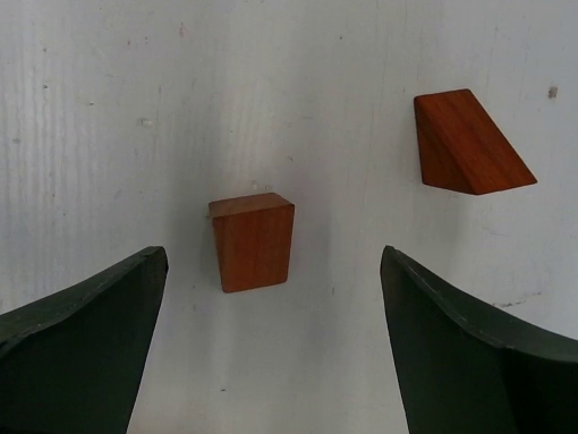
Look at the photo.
Estimate the camera's range to the small red block seen at (253, 240). (in millimeters)
=> about 170 mm
Which is at a greater distance from the camera, the red wedge seen at (472, 147) or the spot at pixel (434, 383)?
=> the red wedge seen at (472, 147)
Compute the depth of the spot at pixel (214, 178) in camera coordinates. (in millimeters)
=> about 192 mm
What distance is the spot at pixel (84, 401) from the camera at? (in millimeters)
=> about 93 mm
Between the spot at pixel (124, 400) and the spot at pixel (401, 186), how much farther out is the latter? (in millimeters)
=> about 96 mm
